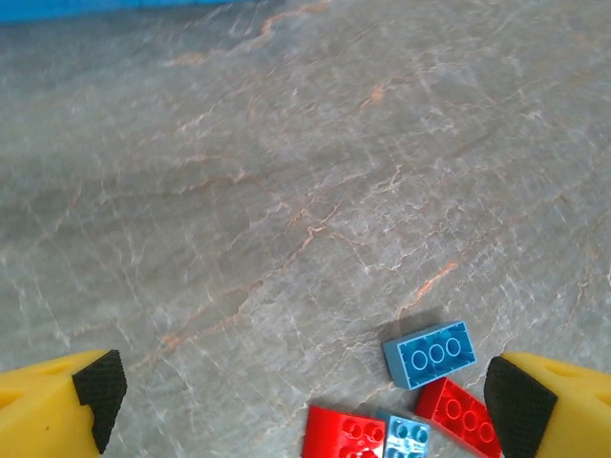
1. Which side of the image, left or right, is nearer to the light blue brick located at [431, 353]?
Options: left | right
right
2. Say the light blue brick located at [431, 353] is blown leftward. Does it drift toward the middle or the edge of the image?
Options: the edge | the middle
the middle
